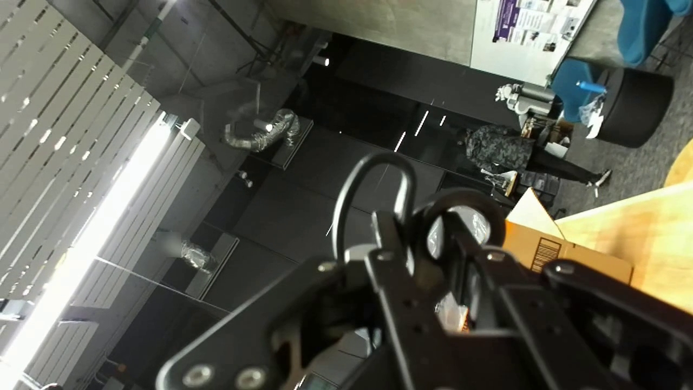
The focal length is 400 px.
camera to pixel [217, 260] distance pls
(Unit: m) Digits only. 5.48
What's the depth of pixel [312, 79] in this frame? (Unit: m) Digits only. 6.25
distance from camera to pixel [314, 71]? (Unit: m) Digits only. 6.26
Tell me how far it is between pixel [217, 260] and pixel [347, 357]. (Unit: m) Digits only. 2.18
What's the camera depth reading for pixel [347, 357]? (Unit: m) Digits only. 5.22
